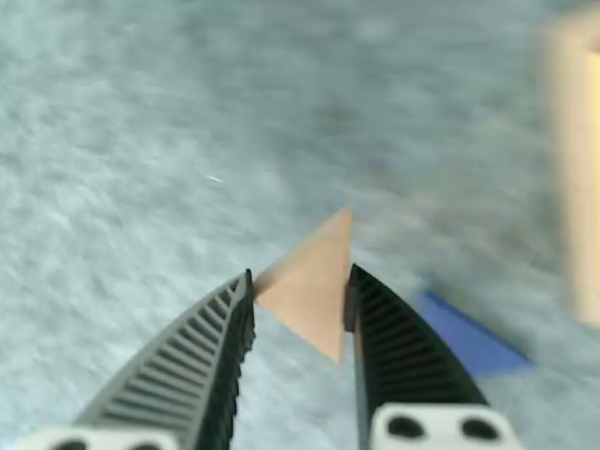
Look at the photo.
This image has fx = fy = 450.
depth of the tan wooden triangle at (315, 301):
5 in
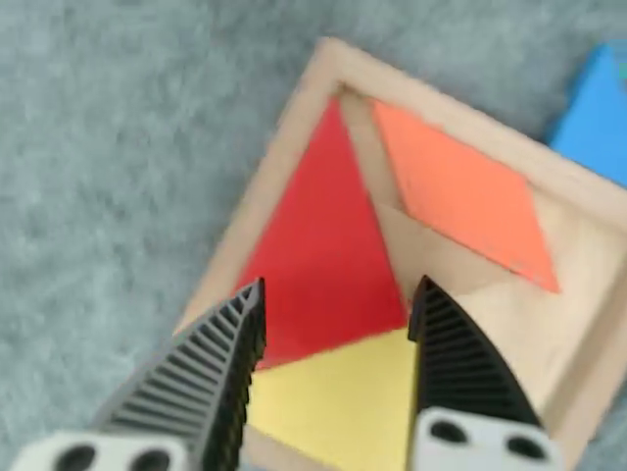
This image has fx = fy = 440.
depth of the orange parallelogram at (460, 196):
5 in
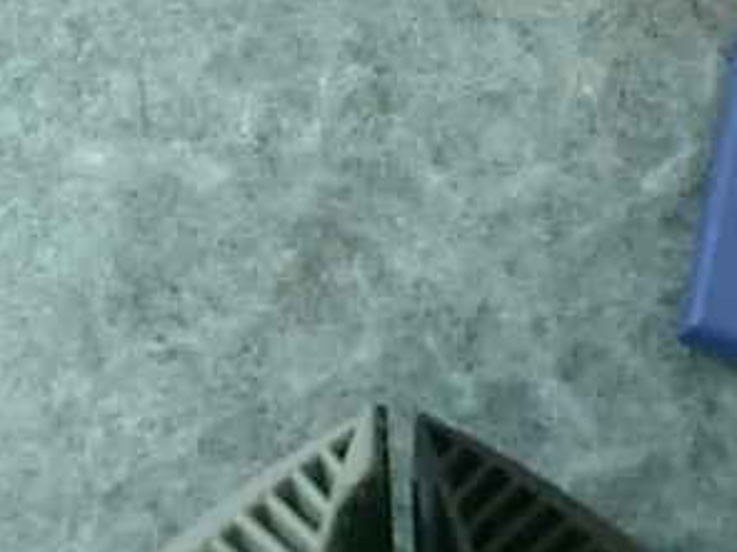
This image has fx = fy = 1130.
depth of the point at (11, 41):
6 in
